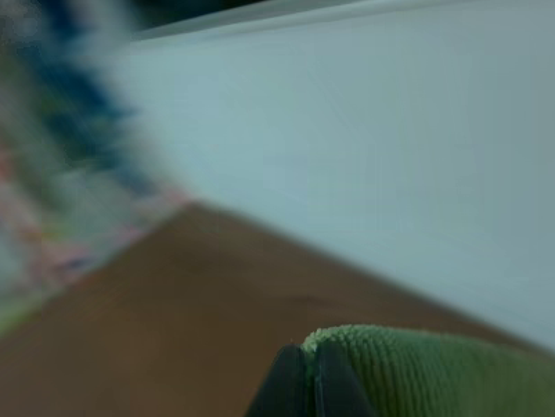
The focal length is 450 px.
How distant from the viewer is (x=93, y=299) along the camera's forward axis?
2.985 ft

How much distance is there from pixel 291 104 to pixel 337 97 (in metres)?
0.10

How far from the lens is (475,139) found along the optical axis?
0.39m

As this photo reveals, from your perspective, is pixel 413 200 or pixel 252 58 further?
pixel 252 58

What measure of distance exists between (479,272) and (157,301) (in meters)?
0.56

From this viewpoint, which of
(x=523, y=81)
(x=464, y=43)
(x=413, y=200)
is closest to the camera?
(x=523, y=81)

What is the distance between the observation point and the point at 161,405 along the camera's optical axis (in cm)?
60.5

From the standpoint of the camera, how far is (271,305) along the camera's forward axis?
27.05 inches

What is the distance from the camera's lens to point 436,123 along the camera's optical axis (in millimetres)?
414

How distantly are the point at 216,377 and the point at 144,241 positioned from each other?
503mm

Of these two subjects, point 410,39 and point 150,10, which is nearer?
point 410,39

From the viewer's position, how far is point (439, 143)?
425 millimetres

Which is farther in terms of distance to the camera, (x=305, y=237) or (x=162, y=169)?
(x=162, y=169)

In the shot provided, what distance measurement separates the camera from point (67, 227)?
1112mm

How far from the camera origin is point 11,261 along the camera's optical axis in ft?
3.63

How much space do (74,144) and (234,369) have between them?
70.3 cm

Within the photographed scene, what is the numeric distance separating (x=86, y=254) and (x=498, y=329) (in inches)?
38.45

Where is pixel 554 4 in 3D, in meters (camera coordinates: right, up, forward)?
(0.180, 0.132, 0.281)

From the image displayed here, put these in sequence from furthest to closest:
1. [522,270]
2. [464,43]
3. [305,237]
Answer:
1. [305,237]
2. [522,270]
3. [464,43]

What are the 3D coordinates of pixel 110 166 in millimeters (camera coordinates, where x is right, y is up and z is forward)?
(-396, 99, 1091)

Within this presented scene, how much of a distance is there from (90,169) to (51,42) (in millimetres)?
283

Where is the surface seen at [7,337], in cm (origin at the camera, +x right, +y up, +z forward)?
(-53.6, -25.6, 91.6)

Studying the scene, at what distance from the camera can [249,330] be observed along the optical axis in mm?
659
